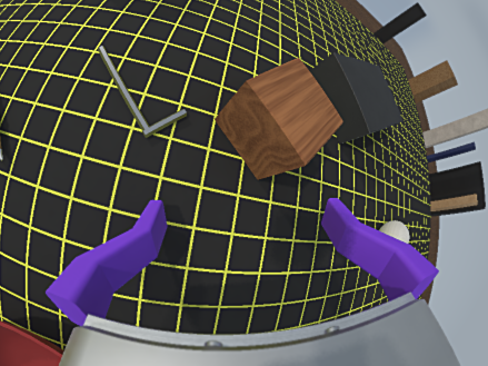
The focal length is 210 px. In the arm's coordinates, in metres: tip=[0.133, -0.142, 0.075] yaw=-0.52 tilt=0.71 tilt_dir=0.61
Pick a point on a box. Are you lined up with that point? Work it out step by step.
Box: at (357, 96)
Spot straight below the gripper: (229, 215)
Offset right in the image ≈ 0.115 m
Offset up in the image ≈ 0.103 m
Image right, in the arm's axes = (cos(yaw), sin(yaw)) = (cos(-0.52), sin(-0.52)) = (0.868, -0.497)
Image up, in the arm's axes = (-sin(yaw), cos(yaw)) = (0.497, 0.868)
Move = offset right × image right + offset up × image up = 0.115 × (0.868, -0.497) + 0.103 × (0.497, 0.868) = (0.151, 0.032) m
New position = tip + move = (0.133, -0.142) + (0.151, 0.032) = (0.284, -0.110) m
Distance to move = √(0.151² + 0.032²) = 0.154 m
Lined up (within 0.02 m)? 0.154 ≥ 0.02, so no
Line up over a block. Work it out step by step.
Block: at (279, 119)
Spot straight below the gripper: (229, 215)
Offset right in the image ≈ 0.005 m
Offset up in the image ≈ 0.047 m
Image right, in the arm's axes = (cos(yaw), sin(yaw)) = (cos(-0.52), sin(-0.52)) = (0.868, -0.497)
Image up, in the arm's axes = (-sin(yaw), cos(yaw)) = (0.497, 0.868)
Move = offset right × image right + offset up × image up = 0.005 × (0.868, -0.497) + 0.047 × (0.497, 0.868) = (0.028, 0.038) m
New position = tip + move = (0.133, -0.142) + (0.028, 0.038) = (0.161, -0.104) m
Distance to move = √(0.028² + 0.038²) = 0.047 m
Lined up before moving (within 0.02 m)? 0.047 ≥ 0.02, so no
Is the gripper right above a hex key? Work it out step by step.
Hex key: at (131, 102)
Spot straight below the gripper: (229, 215)
Offset right in the image ≈ -0.071 m
Offset up in the image ≈ 0.069 m
Image right, in the arm's axes = (cos(yaw), sin(yaw)) = (cos(-0.52), sin(-0.52)) = (0.868, -0.497)
Image up, in the arm's axes = (-sin(yaw), cos(yaw)) = (0.497, 0.868)
Move = offset right × image right + offset up × image up = -0.071 × (0.868, -0.497) + 0.069 × (0.497, 0.868) = (-0.027, 0.095) m
New position = tip + move = (0.133, -0.142) + (-0.027, 0.095) = (0.106, -0.047) m
Distance to move = √((-0.027)² + 0.095²) = 0.099 m
Lined up (within 0.02 m)? 0.099 ≥ 0.02, so no
